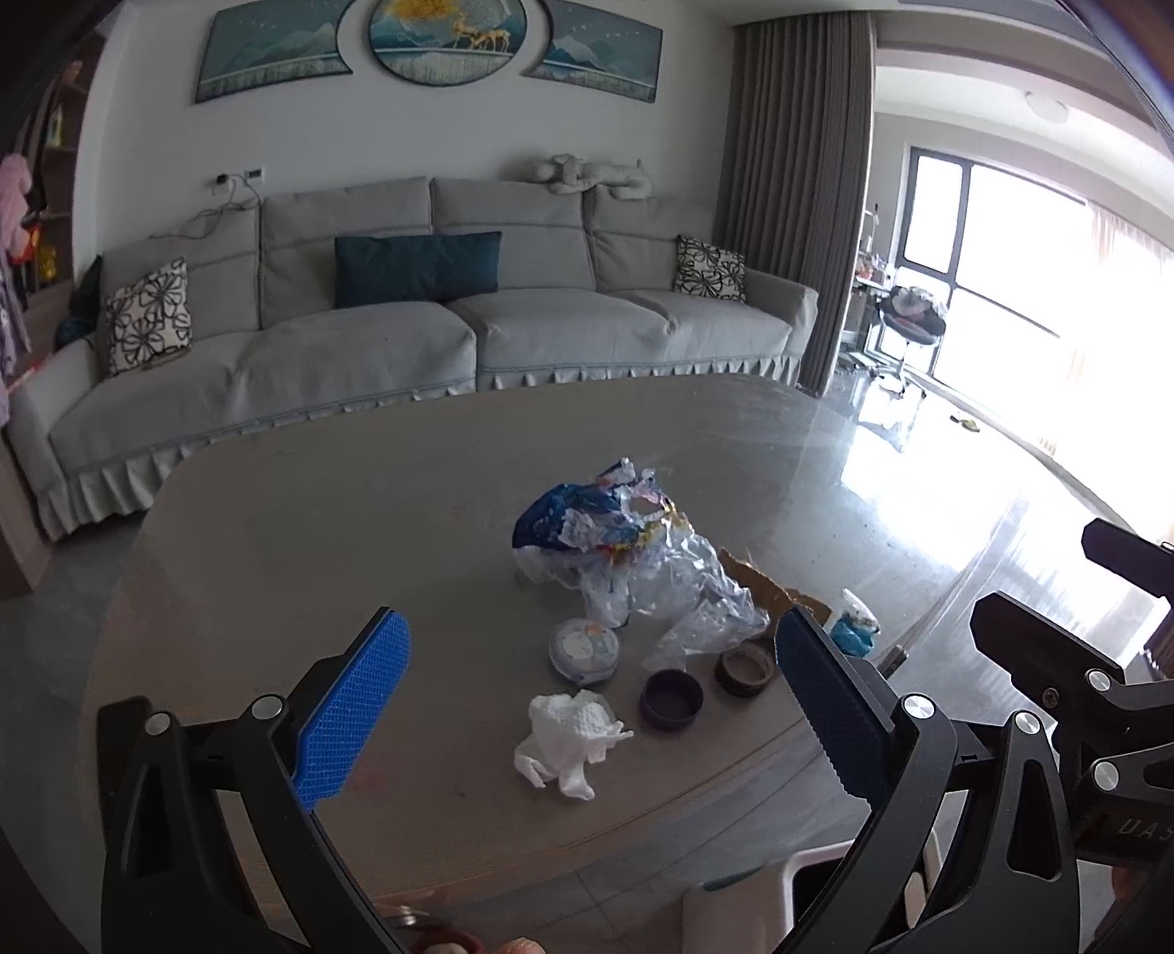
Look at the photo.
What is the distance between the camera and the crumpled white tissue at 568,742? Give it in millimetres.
About 242 millimetres from the camera.

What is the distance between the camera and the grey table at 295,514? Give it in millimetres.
About 431 millimetres from the camera.

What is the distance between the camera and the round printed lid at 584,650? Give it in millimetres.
About 318 millimetres from the camera.

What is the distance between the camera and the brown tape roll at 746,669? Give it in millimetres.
About 329 millimetres from the camera.

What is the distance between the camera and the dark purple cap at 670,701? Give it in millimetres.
About 303 millimetres from the camera.

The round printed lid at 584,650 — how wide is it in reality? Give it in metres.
Something like 0.053 metres.

